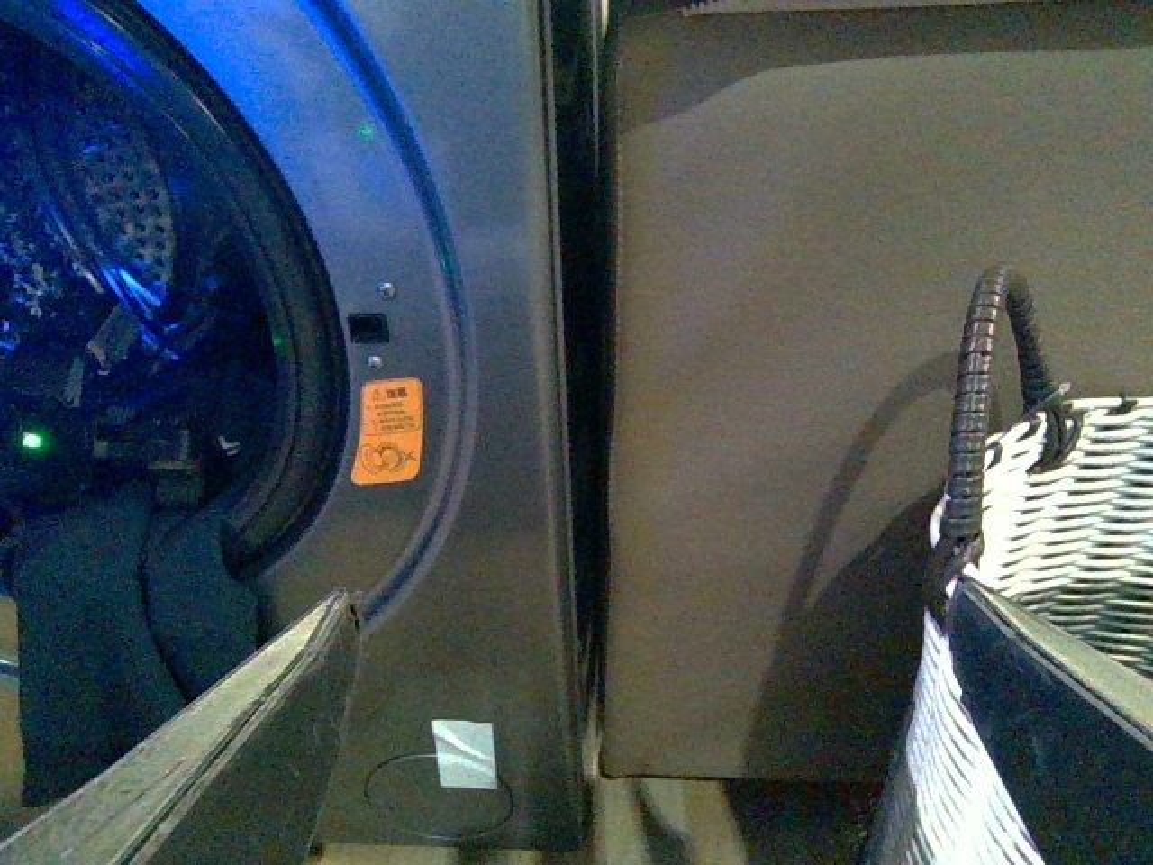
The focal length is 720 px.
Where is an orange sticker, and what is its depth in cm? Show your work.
Position in the image: (388, 433)
Opposite edges: (359, 431), (424, 431)
Apparent span = 424 - 359 = 65 px
True span: about 3.2 cm
Depth = focal length * true span / apparent span = 720 * 3.2 / 65 = 35.4 cm
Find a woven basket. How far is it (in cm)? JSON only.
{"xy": [1062, 523], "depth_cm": 32.2}
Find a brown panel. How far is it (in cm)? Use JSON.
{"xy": [777, 359], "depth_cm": 31.5}
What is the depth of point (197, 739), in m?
0.070
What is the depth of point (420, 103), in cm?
25.9
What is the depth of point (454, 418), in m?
0.330
